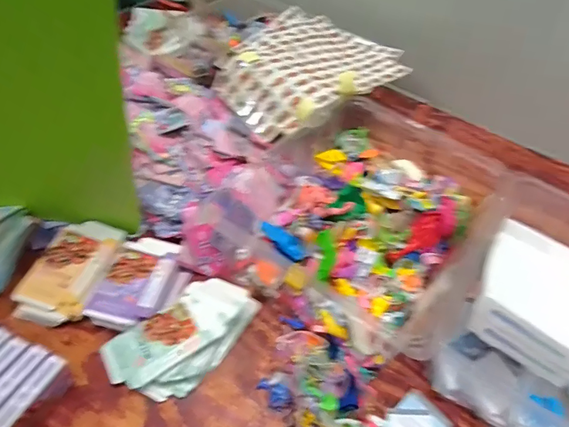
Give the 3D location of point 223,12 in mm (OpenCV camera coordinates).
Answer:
(-155, -511, 1114)

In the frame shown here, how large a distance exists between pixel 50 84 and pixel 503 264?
952 mm

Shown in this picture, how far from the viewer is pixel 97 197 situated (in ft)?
3.618

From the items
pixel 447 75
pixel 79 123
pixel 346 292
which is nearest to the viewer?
pixel 346 292

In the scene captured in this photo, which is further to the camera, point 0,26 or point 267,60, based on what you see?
point 267,60

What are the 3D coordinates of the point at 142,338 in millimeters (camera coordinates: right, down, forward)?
(-191, 168, 589)

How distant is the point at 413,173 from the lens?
814 millimetres

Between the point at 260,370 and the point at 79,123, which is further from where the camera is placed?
the point at 79,123

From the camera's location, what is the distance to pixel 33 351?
0.514 m

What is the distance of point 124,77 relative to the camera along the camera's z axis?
102.2 centimetres

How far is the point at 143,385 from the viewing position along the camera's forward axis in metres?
0.550

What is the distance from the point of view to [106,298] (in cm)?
61.9

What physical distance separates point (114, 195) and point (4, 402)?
726 mm

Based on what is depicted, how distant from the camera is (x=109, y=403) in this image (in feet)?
1.800

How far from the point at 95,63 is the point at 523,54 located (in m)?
0.979

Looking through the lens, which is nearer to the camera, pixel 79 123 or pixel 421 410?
pixel 421 410

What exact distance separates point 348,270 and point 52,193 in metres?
0.715

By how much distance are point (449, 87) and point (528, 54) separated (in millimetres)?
183

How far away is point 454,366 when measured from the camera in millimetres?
604

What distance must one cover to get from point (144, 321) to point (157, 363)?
7.0cm

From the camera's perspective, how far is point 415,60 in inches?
44.00

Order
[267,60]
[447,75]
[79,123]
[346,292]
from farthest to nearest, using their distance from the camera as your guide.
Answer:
[447,75]
[79,123]
[267,60]
[346,292]

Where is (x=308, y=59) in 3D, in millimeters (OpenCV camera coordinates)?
(53, -338, 961)
